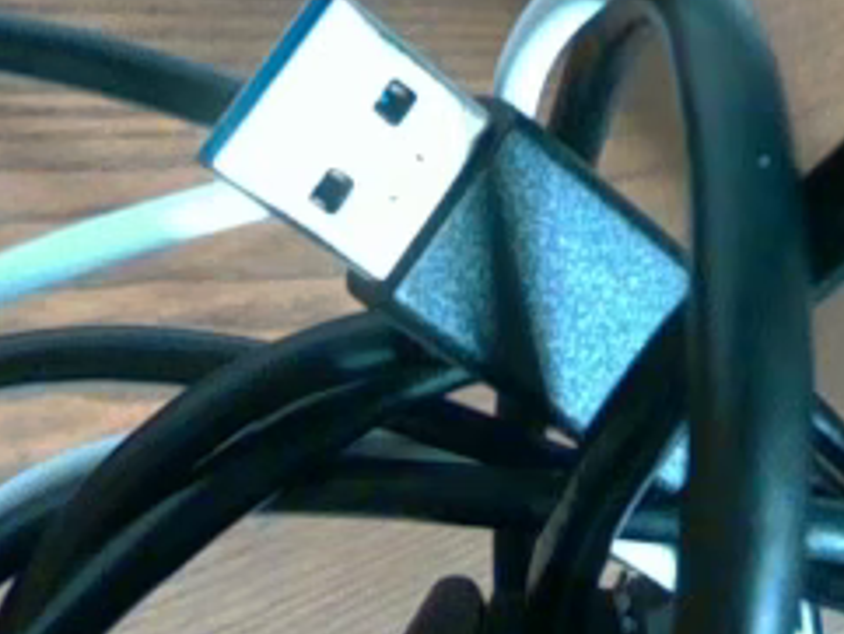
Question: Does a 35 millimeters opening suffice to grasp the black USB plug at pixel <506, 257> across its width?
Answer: yes

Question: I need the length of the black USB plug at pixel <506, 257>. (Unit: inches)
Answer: about 1.4 inches

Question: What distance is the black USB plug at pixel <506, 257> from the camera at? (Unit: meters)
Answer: about 0.086 meters

